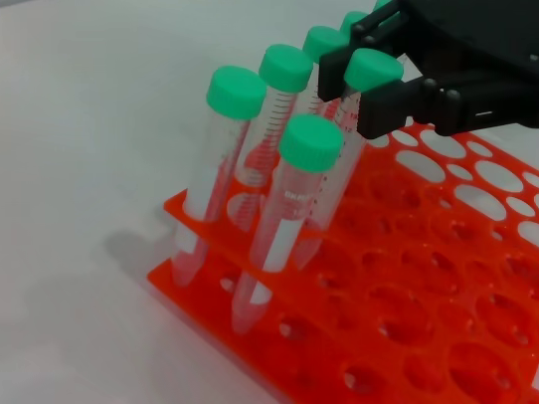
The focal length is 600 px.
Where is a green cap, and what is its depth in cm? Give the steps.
Position in the image: (310, 144)
Edge pixels: (284, 131), (338, 155)
Size in pixels = √((338 - 284)² + (155 - 131)²) = 59 px
True size ≈ 2.0 cm
Depth = focal length · true size / size in pixels = 600 · 2.0 / 59 = 20.3 cm
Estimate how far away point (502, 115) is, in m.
0.22
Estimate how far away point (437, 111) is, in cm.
22.3
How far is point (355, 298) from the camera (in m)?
0.24
